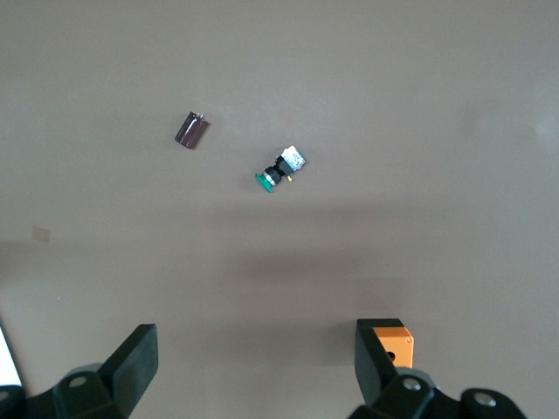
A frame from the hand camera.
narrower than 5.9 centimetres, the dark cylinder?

Yes

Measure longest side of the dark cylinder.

5.5 centimetres.

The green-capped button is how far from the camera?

About 53.1 centimetres from the camera.

